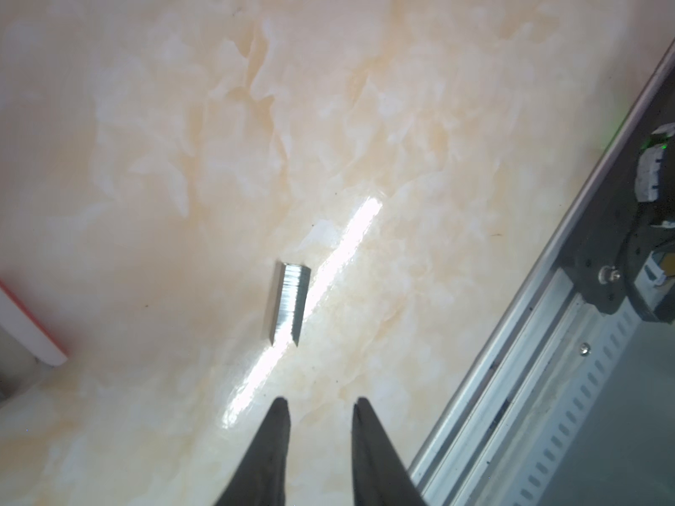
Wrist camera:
What's the z-distance of the staple box at x=17, y=319 from the camera?
Options: 21 mm | 45 mm | 97 mm | 10 mm
97 mm
Given 330 mm, is point x=393, y=271 nearer the camera than that?
Options: No | Yes
Yes
For this image, determine the depth of point x=255, y=467.
Options: 64 mm | 91 mm | 46 mm | 33 mm
64 mm
How far does the camera sit from point x=418, y=216?
Options: 163 mm | 273 mm
163 mm
Point x=329, y=187 is how far from the camera?
Options: 1133 mm | 140 mm | 564 mm | 281 mm
140 mm
